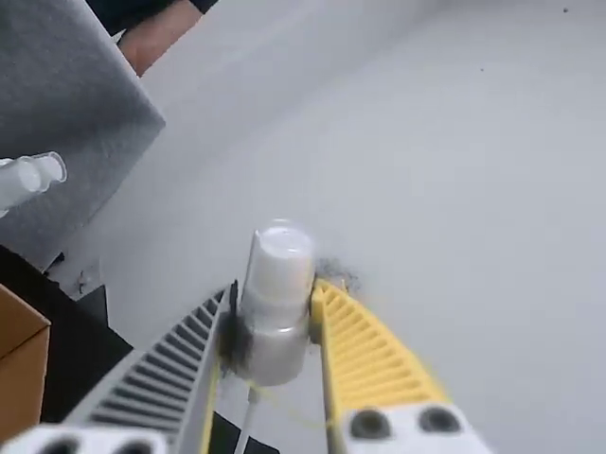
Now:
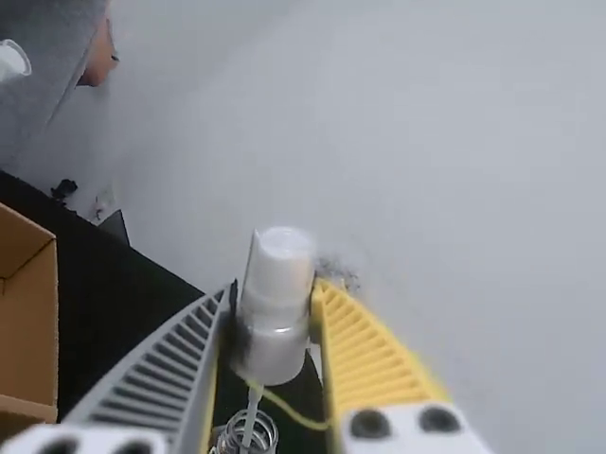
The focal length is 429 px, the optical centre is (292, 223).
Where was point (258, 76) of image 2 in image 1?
[256, 170]
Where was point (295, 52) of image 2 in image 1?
[293, 153]
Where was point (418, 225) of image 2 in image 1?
[400, 329]
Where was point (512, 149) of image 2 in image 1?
[491, 263]
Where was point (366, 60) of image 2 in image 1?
[358, 167]
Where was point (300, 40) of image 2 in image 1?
[298, 143]
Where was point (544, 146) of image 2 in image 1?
[522, 262]
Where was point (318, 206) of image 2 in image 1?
hidden
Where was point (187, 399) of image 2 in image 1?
on the gripper
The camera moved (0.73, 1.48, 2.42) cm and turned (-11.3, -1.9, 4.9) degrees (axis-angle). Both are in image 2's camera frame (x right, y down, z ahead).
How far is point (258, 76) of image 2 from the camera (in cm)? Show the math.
Match in image 1: (256, 170)
Lens distortion: small
Corrected for the turn = (256, 170) rotated by (11.3, 1.9, -4.9) degrees = (261, 84)
Shift in y = 84 - 76 = 8 px, too small to triangulate
Depth ≈ 122.2 cm
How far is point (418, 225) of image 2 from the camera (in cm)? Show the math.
Match in image 1: (400, 329)
Lens distortion: small
Corrected for the turn = (400, 329) rotated by (11.3, 1.9, -4.9) degrees = (417, 233)
Shift in y = 233 - 225 = 8 px, too small to triangulate
Depth ≈ 86.3 cm
